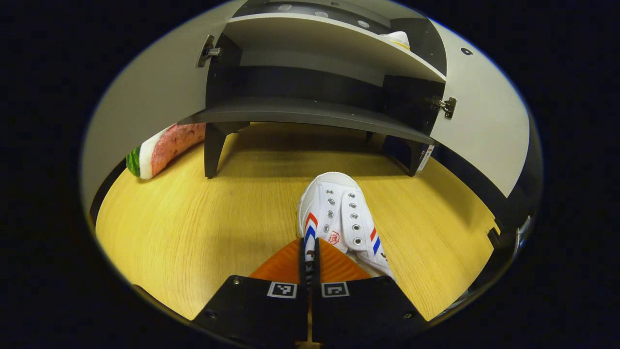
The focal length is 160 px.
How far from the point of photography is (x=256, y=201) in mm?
209

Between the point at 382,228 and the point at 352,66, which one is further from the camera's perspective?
the point at 352,66

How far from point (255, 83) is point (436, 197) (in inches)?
23.50

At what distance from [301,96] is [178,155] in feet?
1.278

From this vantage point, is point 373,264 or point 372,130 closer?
point 373,264

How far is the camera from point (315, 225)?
14.7cm

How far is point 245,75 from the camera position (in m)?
0.321

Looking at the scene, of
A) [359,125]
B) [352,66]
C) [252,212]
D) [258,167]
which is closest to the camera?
[252,212]

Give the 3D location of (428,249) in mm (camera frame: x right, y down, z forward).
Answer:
(184, 128, 159)

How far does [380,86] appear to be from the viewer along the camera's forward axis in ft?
1.377

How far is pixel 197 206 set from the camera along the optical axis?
0.578 ft

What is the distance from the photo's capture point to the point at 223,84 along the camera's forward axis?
8.67 inches

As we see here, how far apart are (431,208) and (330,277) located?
11.73 inches

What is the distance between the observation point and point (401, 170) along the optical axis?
0.371 m

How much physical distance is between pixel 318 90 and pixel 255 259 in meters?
0.486

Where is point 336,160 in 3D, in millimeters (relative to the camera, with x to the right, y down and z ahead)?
(64, -42, 353)

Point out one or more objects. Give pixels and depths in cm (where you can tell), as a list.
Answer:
- watermelon-slice cushion [162, 150]
- pale wood floor [193, 228]: 14.5 cm

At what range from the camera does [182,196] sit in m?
0.182
